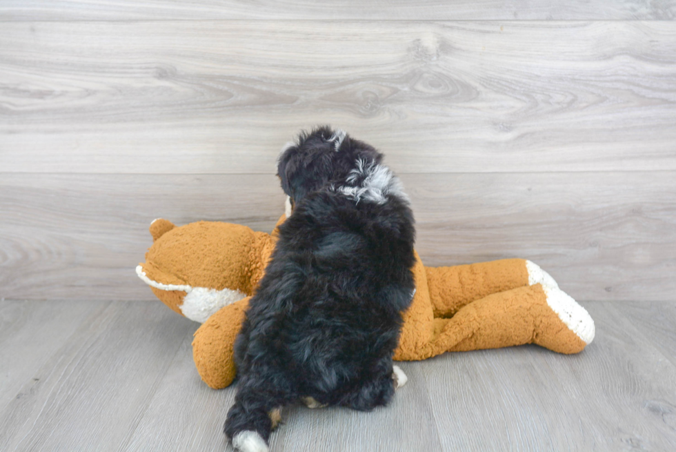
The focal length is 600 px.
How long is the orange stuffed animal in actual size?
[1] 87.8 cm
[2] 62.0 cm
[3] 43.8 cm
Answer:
2
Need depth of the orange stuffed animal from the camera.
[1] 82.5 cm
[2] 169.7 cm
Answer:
1
